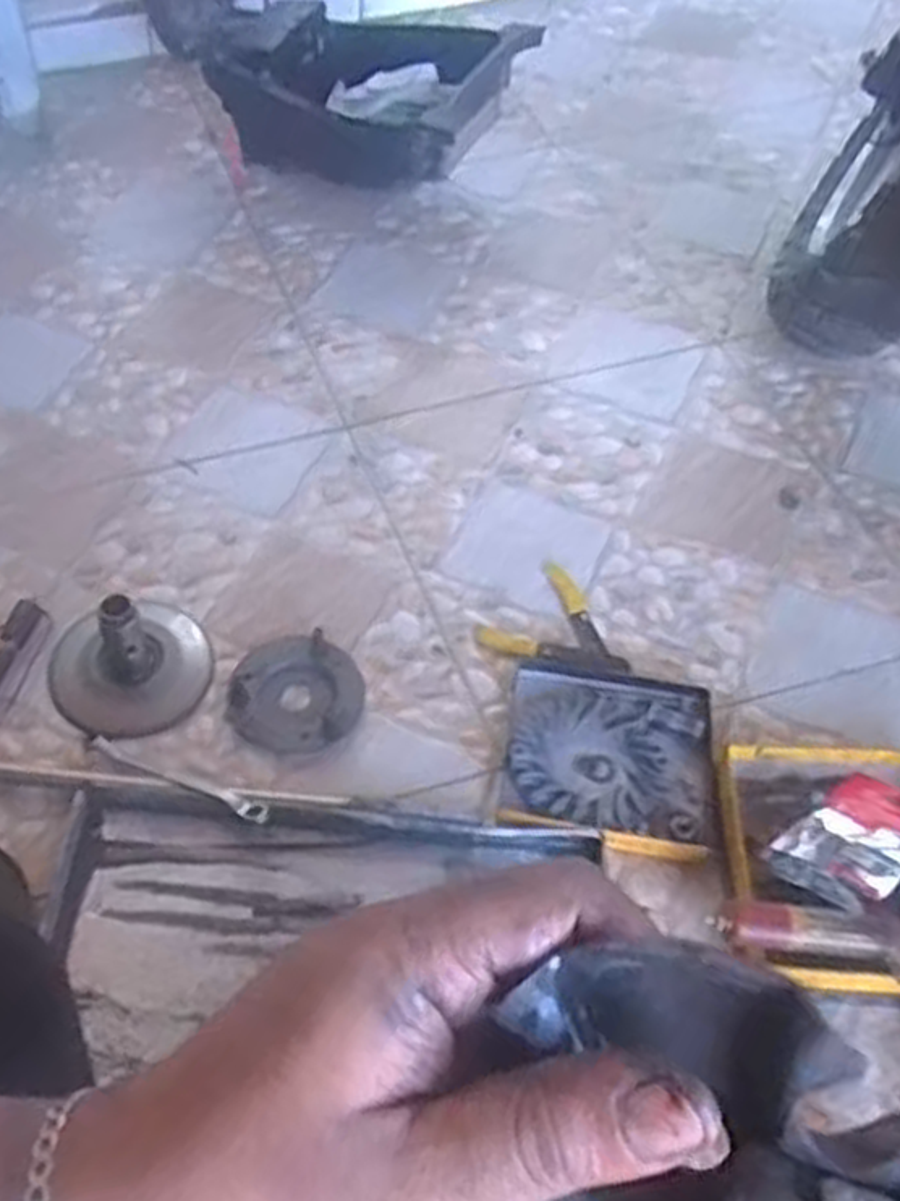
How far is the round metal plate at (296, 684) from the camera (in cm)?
95.6
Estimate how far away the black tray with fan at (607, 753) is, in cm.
91.8
